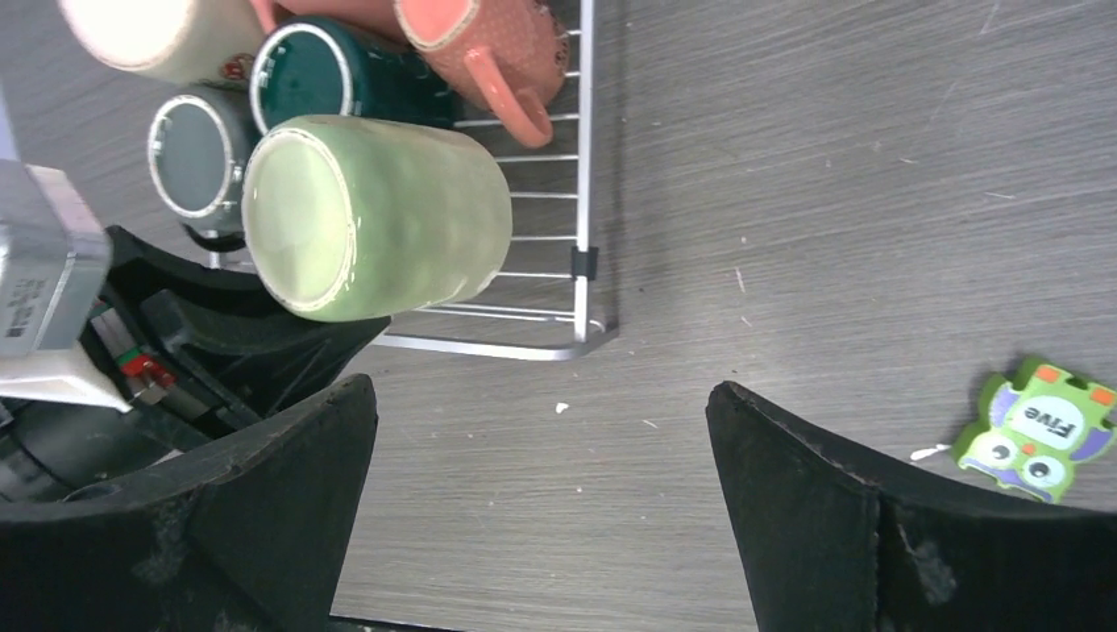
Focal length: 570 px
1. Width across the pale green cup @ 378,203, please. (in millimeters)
Approximately 78 mm.
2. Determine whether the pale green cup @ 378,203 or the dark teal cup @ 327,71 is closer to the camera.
That would be the pale green cup.
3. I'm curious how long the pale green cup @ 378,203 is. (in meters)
Somewhere around 0.113 m.
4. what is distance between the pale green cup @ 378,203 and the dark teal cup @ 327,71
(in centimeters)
13.3 cm or so.
